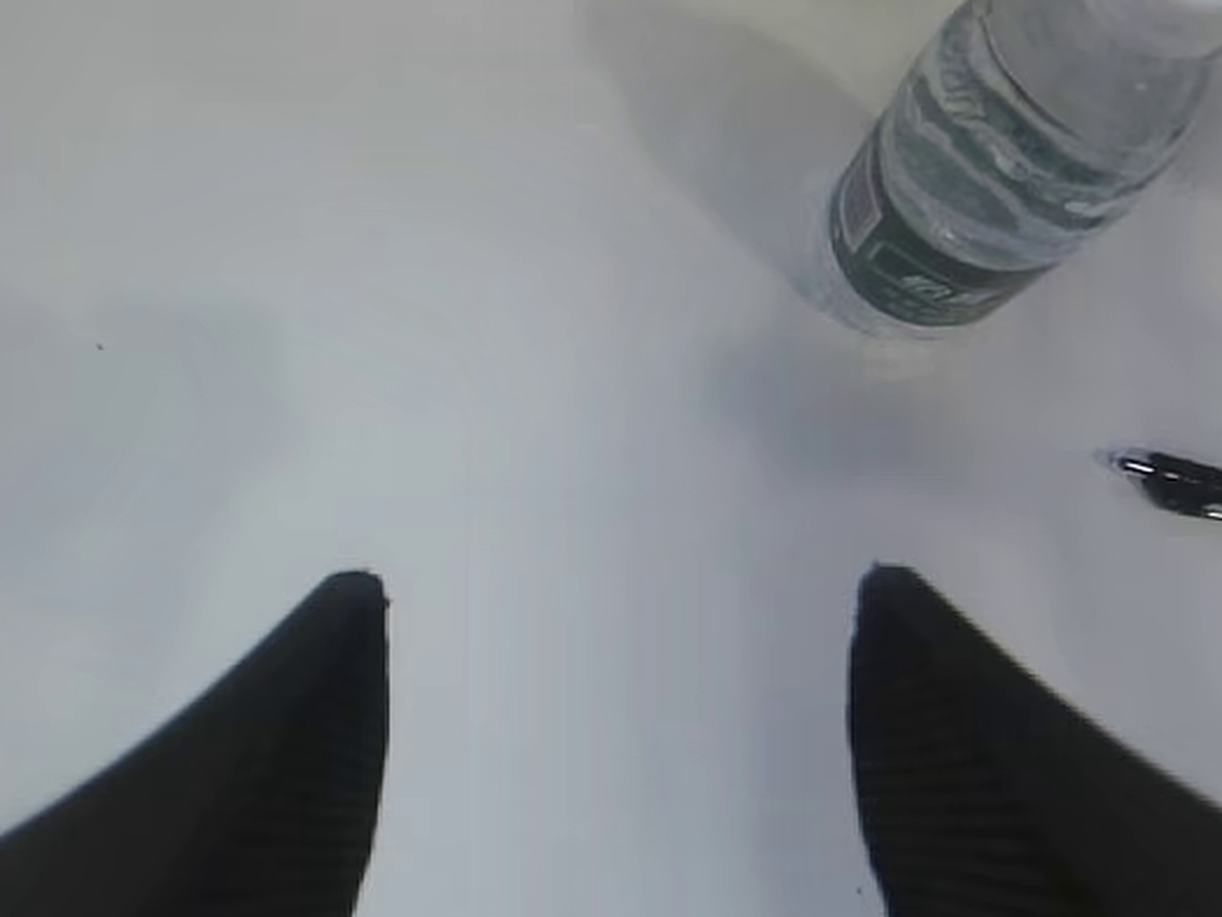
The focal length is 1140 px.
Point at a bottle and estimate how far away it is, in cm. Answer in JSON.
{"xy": [1057, 89], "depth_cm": 22.6}
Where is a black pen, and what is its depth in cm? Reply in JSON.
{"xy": [1183, 486], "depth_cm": 34.5}
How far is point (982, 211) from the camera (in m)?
0.259
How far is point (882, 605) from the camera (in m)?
0.108
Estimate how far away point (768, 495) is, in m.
0.344
